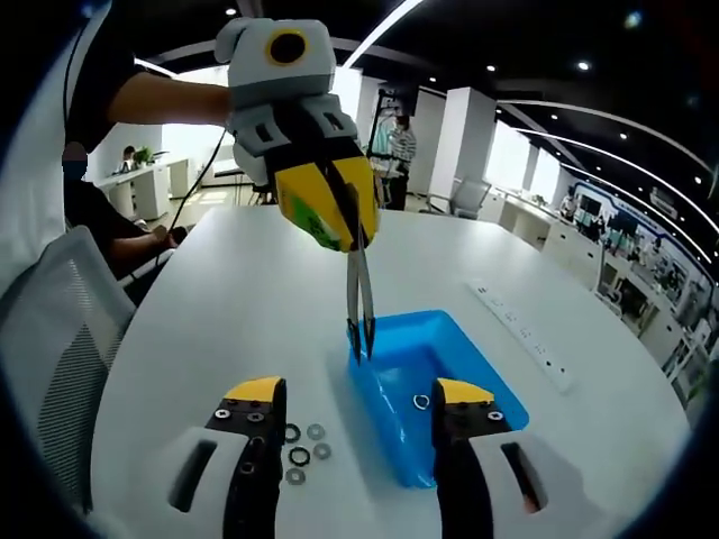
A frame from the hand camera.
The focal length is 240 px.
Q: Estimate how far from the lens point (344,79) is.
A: The camera is separated from point (344,79) by 123.1 inches.
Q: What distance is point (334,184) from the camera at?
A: In camera coordinates, point (334,184) has a depth of 4.4 inches.
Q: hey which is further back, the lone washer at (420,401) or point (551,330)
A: Given the lone washer at (420,401) and point (551,330), the farther one from the lens is point (551,330).
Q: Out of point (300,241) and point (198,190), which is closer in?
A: Comparing point (300,241) with point (198,190), the nearer to the camera is point (300,241).
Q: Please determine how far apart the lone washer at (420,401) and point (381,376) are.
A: The 3D distance between the lone washer at (420,401) and point (381,376) comes to 2.0 inches.
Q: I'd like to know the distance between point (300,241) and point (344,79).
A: A string stretched from point (300,241) to point (344,79) would measure 169.0 inches.
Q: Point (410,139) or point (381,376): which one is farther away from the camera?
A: Between point (381,376) and point (410,139), the one that lies farther from the camera is point (410,139).
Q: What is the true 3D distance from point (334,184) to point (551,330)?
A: The 3D distance between point (334,184) and point (551,330) comes to 18.3 inches.
